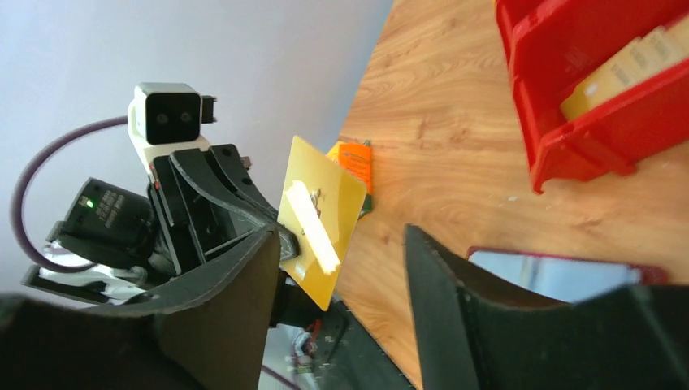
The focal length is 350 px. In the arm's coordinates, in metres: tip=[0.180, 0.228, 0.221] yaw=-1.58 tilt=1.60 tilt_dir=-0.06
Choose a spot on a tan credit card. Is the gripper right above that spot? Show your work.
Tan credit card: pixel (335, 191)
Where the gripper would land: (599, 336)
Gap right in the picture ≈ 0.001 m
Gap up in the picture ≈ 0.027 m
Picture right, in the arm's axes = (cos(yaw), sin(yaw)) = (cos(-1.58), sin(-1.58)) = (-0.009, -1.000)
Picture up, in the arm's axes = (-sin(yaw), cos(yaw)) = (1.000, -0.009)
Move = gap right × picture right + gap up × picture up = 0.001 × (-0.009, -1.000) + 0.027 × (1.000, -0.009) = (0.027, -0.001) m
Target = tip + move = (0.180, 0.228) + (0.027, -0.001) = (0.207, 0.227) m
Length of the move = √(0.027² + (-0.001)²) = 0.027 m
Lined up (within 0.02 m)? 0.027 ≥ 0.02, so no
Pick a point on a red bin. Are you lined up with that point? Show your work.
Red bin: pixel (563, 34)
Where the gripper would land: (599, 336)
Gap right in the picture ≈ 0.103 m, after correcting for the viewing angle (in raw pixels, the point is left of the landing spot)
Gap up in the picture ≈ 0.195 m
Picture right, in the arm's axes = (cos(yaw), sin(yaw)) = (cos(-1.58), sin(-1.58)) = (-0.009, -1.000)
Picture up, in the arm's axes = (-sin(yaw), cos(yaw)) = (1.000, -0.009)
Move = gap right × picture right + gap up × picture up = 0.103 × (-0.009, -1.000) + 0.195 × (1.000, -0.009) = (0.194, -0.105) m
Target = tip + move = (0.180, 0.228) + (0.194, -0.105) = (0.374, 0.123) m
Length of the move = √(0.194² + (-0.105)²) = 0.221 m
Lined up (within 0.02 m)? 0.221 ≥ 0.02, so no
